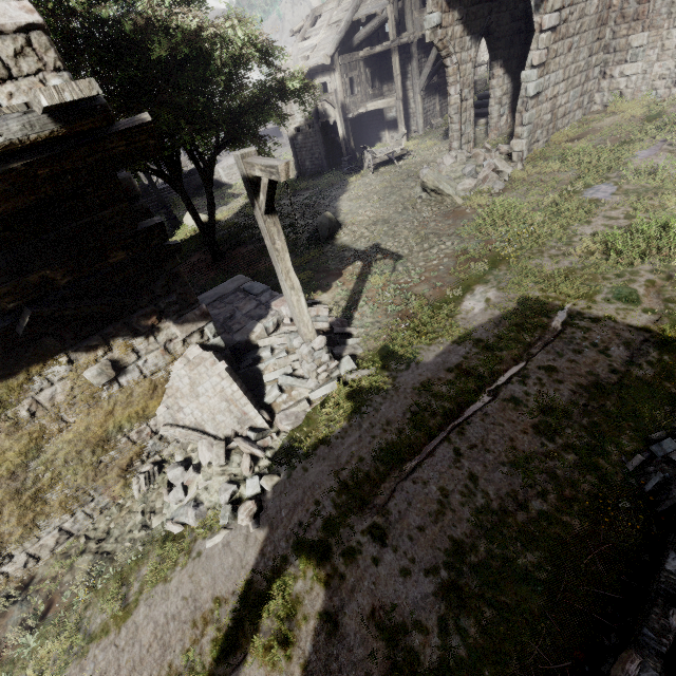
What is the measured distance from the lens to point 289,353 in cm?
800

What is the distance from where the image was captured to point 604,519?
436cm

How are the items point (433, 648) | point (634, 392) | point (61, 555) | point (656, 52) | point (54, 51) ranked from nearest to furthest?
point (433, 648) < point (54, 51) < point (634, 392) < point (61, 555) < point (656, 52)

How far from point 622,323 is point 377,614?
6497 millimetres

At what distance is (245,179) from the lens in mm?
5113

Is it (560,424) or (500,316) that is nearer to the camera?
(560,424)

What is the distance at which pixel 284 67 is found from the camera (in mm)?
22016

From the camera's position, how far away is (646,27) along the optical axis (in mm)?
12211

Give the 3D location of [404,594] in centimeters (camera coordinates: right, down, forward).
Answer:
(85, 329, 434)

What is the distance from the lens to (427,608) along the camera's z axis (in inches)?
164

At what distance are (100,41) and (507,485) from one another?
1386 cm

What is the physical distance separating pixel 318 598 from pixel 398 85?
25.3 metres

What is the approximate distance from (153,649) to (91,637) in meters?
1.21

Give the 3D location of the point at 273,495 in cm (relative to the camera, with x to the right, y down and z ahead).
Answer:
(-113, 274, 587)

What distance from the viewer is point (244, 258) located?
1494 centimetres

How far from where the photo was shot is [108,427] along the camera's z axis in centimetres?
636

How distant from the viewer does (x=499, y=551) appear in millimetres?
4402

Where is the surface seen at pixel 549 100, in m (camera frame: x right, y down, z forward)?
(7.83, -8.77, 12.50)

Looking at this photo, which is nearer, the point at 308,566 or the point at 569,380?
the point at 308,566

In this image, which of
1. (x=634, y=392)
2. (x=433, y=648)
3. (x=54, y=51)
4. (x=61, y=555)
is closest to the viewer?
(x=433, y=648)

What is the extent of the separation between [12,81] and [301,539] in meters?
7.31

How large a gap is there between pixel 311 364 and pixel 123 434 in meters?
3.89

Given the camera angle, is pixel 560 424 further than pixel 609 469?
Yes
